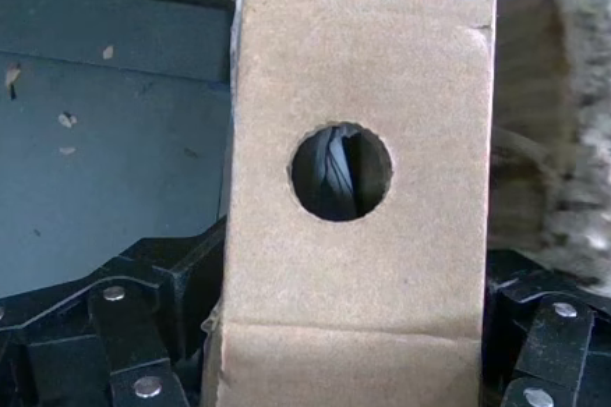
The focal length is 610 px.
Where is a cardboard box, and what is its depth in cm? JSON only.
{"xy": [342, 375], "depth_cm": 11.5}
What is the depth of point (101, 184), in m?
0.338
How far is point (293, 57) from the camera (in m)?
0.114
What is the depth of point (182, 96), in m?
0.340
